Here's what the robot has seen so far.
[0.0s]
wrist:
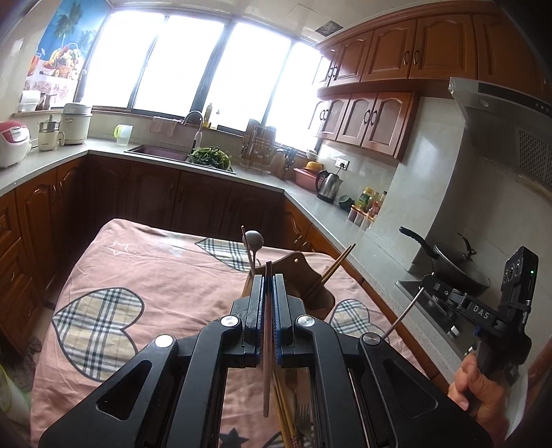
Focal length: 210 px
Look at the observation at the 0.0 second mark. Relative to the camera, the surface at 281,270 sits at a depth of 350 mm.
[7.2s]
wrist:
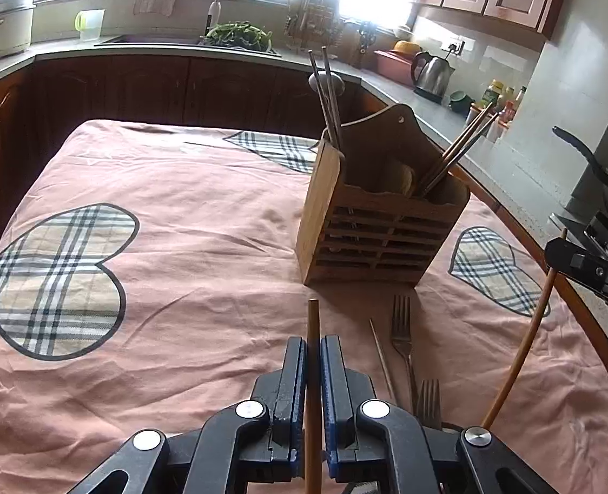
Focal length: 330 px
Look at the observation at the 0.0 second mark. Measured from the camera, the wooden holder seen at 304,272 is 365 mm away.
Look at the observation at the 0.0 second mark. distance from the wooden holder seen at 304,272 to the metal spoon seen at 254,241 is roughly 107 mm
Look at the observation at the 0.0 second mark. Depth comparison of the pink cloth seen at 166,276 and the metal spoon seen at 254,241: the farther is the pink cloth.
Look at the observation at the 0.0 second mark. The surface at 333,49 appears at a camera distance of 1335 mm.
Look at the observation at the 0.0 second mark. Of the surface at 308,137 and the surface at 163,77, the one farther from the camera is the surface at 308,137.
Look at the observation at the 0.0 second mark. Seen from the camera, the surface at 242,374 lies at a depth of 286 mm.
